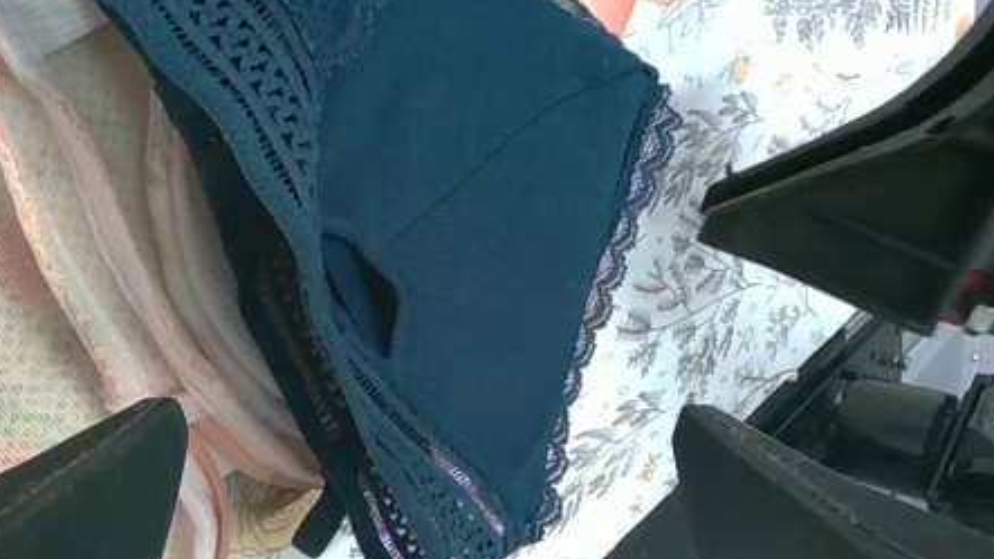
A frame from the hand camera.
How deep is the small dark navy fabric bra relative to the fingertips, in the gripper's pointing direction, in inches? Just the number.

3.3

